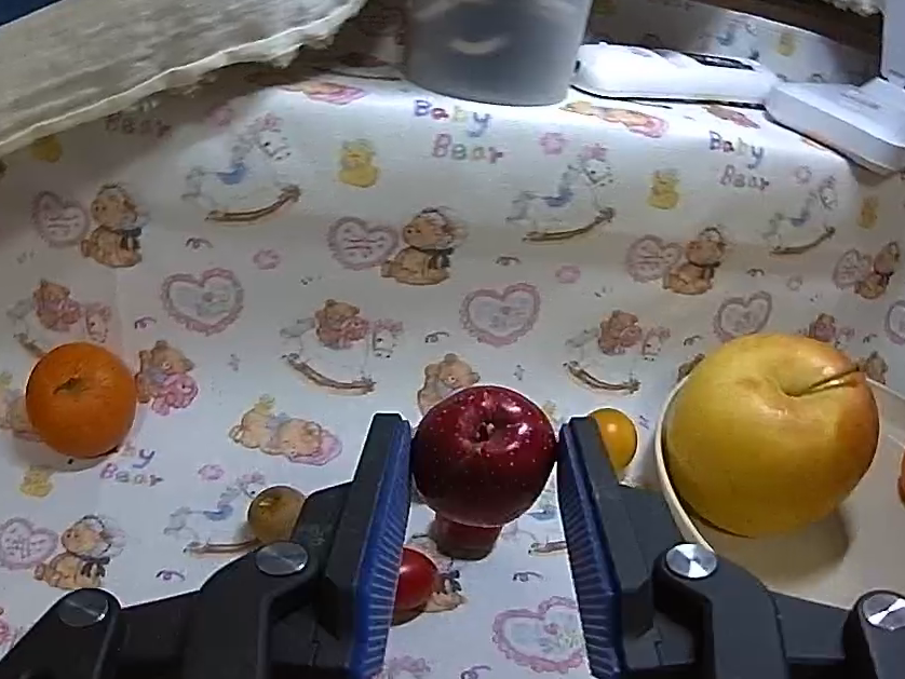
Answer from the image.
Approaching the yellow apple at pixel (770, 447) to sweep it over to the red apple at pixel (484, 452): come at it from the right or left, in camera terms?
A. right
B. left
A
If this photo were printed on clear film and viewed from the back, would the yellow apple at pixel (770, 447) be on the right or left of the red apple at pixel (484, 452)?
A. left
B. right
A
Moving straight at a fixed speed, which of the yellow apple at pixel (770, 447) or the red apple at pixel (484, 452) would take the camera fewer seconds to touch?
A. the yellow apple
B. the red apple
B
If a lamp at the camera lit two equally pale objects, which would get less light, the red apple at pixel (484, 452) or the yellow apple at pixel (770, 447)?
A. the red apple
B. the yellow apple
B
